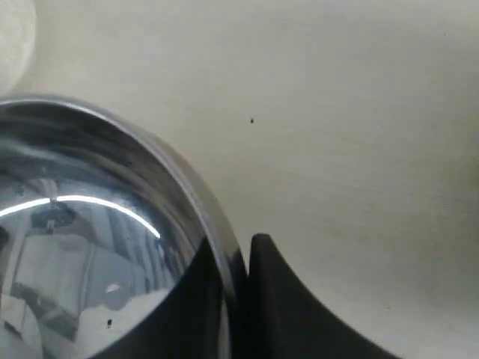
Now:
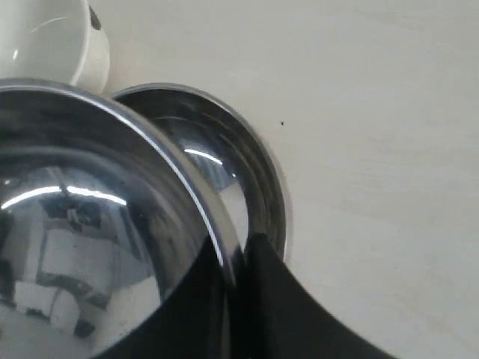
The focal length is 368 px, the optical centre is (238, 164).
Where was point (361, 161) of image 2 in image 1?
[349, 174]
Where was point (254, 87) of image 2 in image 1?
[218, 75]
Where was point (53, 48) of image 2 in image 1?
out of view
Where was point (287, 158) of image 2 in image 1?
[257, 167]
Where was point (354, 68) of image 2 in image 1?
[343, 56]
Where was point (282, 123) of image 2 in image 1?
[252, 121]
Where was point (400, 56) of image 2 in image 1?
[400, 44]
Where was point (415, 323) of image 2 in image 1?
out of view
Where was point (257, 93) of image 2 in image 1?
[221, 83]
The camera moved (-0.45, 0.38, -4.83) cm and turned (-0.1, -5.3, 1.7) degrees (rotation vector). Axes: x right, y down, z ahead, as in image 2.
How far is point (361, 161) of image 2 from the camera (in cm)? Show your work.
Same point in image 1: (349, 174)
Lens distortion: small
Corrected for the turn = (349, 174) rotated by (0.1, 5.3, -1.7) degrees = (388, 170)
Parallax in x = 388 - 361 = 27 px
Pixels from centre = 388 - 238 = 150 px
Depth = (focal length * move right - pixels from centre * move ahead) / parallax = (368 * (-0.45) - 150 * (-4.83)) / 27 = (-165.6 - (-724.5)) / 27 = 558.9 / 27 = 20.7 cm
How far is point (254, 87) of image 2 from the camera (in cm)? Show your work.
Same point in image 1: (218, 75)
Lens distortion: small
Corrected for the turn = (218, 75) rotated by (0.1, 5.3, -1.7) degrees = (249, 75)
Parallax in y = 75 - 87 = -12 px
Pixels from centre = 75 - 164 = -89 px
Depth = (focal length * move down - pixels from centre * move ahead) / parallax = (368 * 0.38 - (-89) * (-4.83)) / (-12) = (139.84 - 429.87) / (-12) = -290.03 / (-12) = 24.2 cm
